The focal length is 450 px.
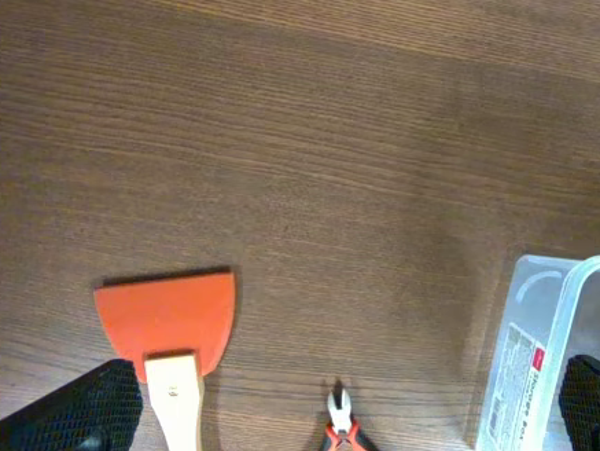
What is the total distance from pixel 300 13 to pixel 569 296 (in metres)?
0.256

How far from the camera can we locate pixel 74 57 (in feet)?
1.091

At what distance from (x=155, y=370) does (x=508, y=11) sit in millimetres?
360

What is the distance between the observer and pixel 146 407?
0.342 meters

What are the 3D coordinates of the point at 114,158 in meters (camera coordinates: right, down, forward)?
(-0.130, -0.047, 0.334)

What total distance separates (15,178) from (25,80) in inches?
2.71

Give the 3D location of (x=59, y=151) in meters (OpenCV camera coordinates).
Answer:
(-0.169, -0.052, 0.337)

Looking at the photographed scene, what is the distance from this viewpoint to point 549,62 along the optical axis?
30.8 centimetres

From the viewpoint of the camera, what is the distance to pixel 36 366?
0.346 meters

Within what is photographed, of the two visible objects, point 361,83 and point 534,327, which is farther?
point 361,83

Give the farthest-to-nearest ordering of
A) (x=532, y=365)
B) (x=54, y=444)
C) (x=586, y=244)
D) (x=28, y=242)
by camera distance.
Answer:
(x=28, y=242), (x=586, y=244), (x=532, y=365), (x=54, y=444)

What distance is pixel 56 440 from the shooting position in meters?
0.075

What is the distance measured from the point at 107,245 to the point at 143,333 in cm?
6.8

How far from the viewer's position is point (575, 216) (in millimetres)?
312

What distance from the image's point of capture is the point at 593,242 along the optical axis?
0.312 m

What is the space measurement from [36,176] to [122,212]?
2.57 inches

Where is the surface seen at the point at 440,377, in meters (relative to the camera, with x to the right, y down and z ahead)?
(0.106, 0.115, 0.326)

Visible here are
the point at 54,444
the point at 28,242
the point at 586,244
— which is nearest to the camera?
the point at 54,444

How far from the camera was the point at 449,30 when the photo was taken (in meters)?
0.312

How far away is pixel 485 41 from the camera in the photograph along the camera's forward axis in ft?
1.018

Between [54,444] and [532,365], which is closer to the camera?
[54,444]

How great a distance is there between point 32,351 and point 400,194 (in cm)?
29.0

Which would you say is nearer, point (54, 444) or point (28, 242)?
point (54, 444)
